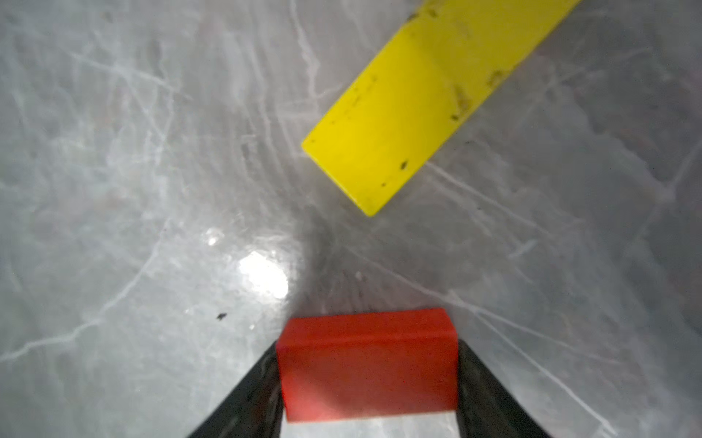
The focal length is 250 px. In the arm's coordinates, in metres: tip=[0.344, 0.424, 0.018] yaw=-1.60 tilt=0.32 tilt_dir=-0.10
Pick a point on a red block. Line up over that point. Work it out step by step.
Red block: pixel (366, 379)
Where the gripper would land: (359, 354)
Gap right in the image: about 0.002 m
Gap up in the image: about 0.002 m
Image right, in the arm's axes = (cos(yaw), sin(yaw)) = (cos(-1.60), sin(-1.60)) = (-0.029, -1.000)
Image up, in the arm's axes = (-sin(yaw), cos(yaw)) = (1.000, -0.029)
Move = gap right * image right + gap up * image up = 0.002 * (-0.029, -1.000) + 0.002 * (1.000, -0.029) = (0.002, -0.002) m
Target = tip + move = (0.344, 0.424) + (0.002, -0.002) = (0.346, 0.422) m
Distance to move = sqrt(0.002^2 + (-0.002)^2) = 0.003 m
Lined up to begin with (within 0.02 m)? 0.003 < 0.02, so yes
